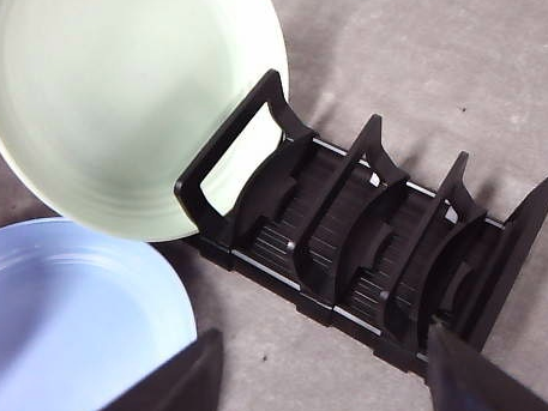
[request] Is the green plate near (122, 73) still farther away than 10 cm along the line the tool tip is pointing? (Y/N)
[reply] Y.
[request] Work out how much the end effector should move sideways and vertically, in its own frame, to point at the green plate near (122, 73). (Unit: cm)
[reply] left 11.9 / up 3.4
